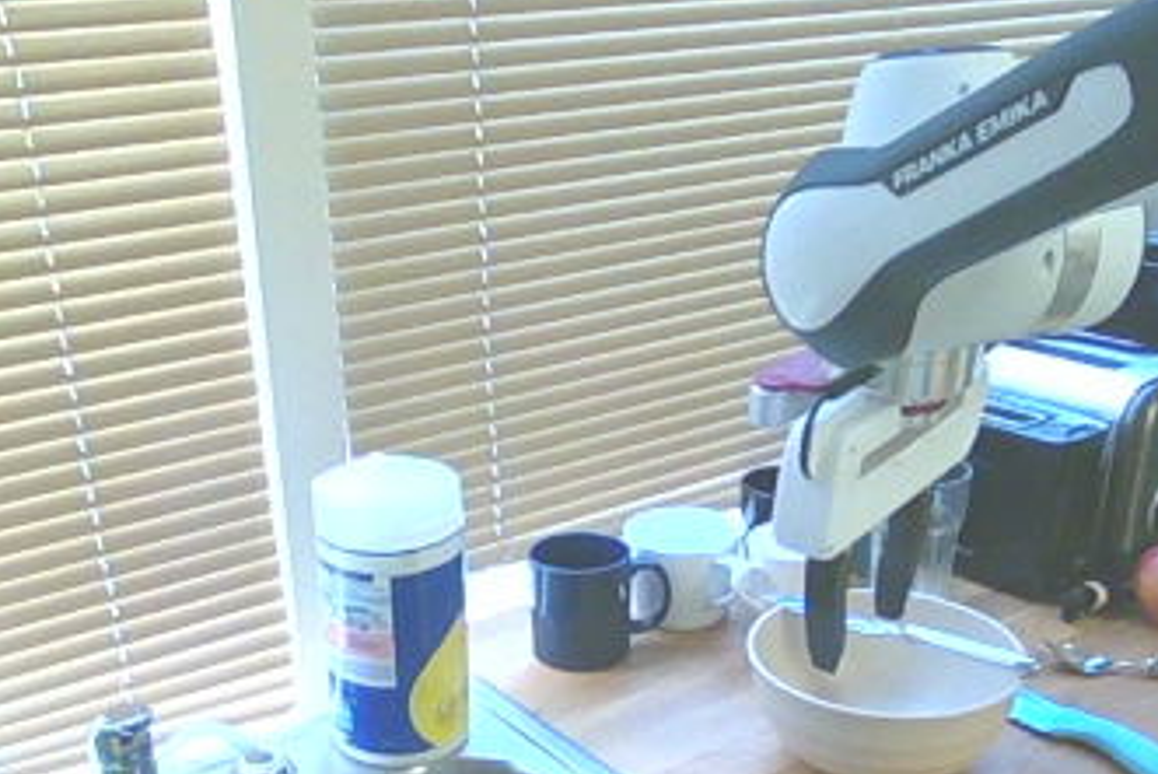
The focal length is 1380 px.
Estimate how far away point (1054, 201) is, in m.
0.51
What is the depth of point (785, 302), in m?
0.65
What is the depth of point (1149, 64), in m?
0.47
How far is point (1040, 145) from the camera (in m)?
0.51
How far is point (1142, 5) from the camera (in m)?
0.47
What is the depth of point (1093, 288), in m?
0.64
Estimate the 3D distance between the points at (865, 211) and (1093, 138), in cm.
11.5
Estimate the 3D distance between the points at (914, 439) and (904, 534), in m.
0.09
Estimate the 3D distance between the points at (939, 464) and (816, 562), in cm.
11.0
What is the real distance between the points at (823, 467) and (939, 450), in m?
0.14
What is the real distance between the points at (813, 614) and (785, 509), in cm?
9.9
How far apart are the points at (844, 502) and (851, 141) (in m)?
0.19
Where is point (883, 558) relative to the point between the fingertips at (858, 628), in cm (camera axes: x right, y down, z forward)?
2.1, -4.4, 1.6
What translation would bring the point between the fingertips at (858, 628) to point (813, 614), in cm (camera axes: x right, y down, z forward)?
-4.1, -1.0, -4.4
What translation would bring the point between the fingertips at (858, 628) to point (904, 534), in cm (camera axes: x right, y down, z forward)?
2.9, -6.0, 0.0
